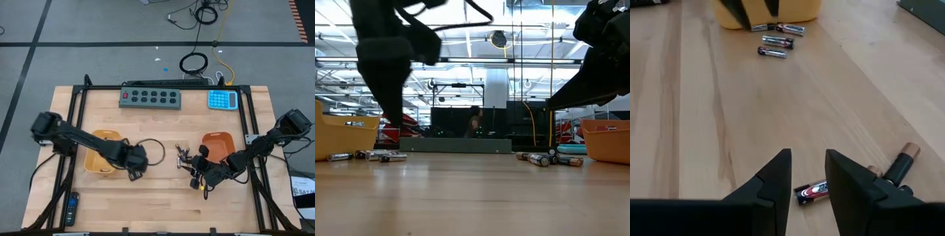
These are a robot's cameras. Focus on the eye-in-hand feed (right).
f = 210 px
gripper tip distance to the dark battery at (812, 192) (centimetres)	6.9
